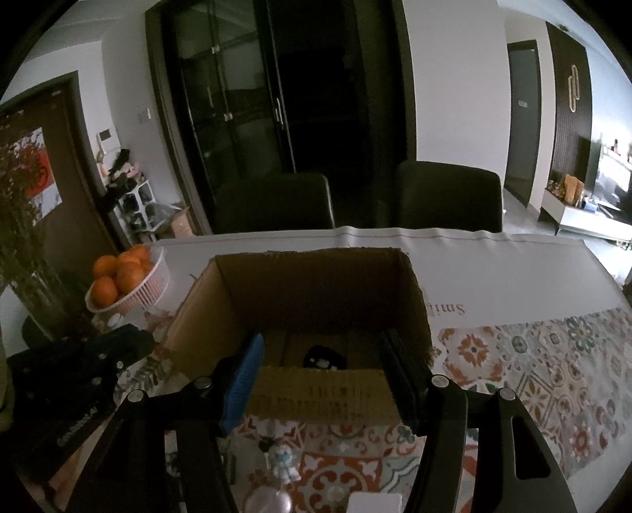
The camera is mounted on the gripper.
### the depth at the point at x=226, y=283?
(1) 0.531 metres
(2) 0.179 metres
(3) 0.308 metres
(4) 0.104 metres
3

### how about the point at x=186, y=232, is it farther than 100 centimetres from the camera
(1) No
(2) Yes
2

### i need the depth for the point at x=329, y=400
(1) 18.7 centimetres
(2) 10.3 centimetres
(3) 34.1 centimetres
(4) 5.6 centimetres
1

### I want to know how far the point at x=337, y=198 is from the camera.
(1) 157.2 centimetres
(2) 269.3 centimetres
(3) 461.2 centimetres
1

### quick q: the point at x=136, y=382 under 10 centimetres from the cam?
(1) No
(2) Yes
1

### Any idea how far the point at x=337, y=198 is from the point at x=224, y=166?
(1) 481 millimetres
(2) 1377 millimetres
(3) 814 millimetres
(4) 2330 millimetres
3

